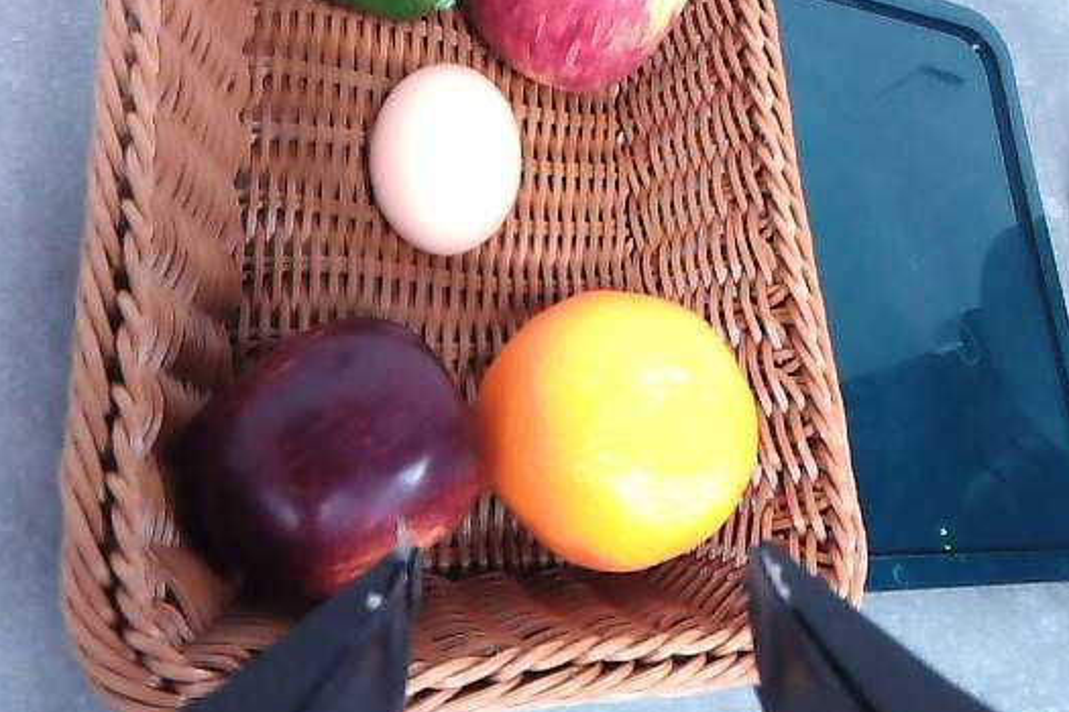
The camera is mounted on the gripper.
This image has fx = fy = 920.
* **the egg seen at (446, 137) width across:** 4 cm
* **the egg seen at (446, 137) camera distance:** 26 cm
* **the bright orange round fruit seen at (617, 403) depth value:** 23 cm
* **distance between the basket seen at (237, 234) and the bright orange round fruit seen at (617, 403):** 12 cm
